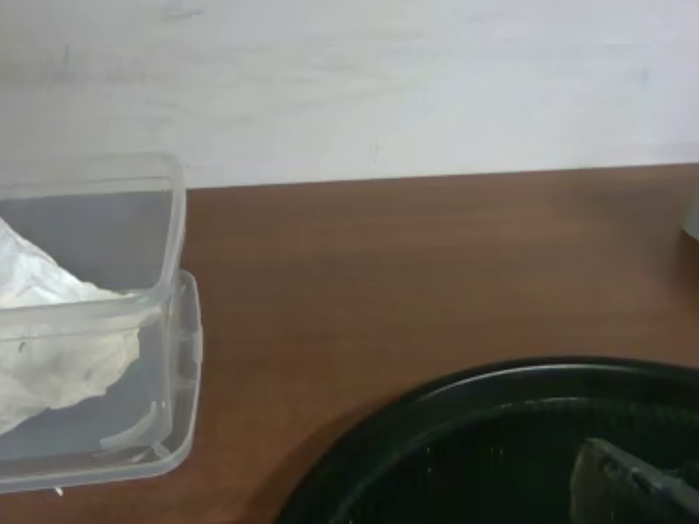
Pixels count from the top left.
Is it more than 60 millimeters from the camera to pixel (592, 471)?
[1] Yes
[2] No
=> 1
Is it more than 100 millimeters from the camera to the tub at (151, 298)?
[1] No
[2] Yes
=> 2
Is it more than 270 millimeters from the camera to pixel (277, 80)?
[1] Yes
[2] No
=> 1
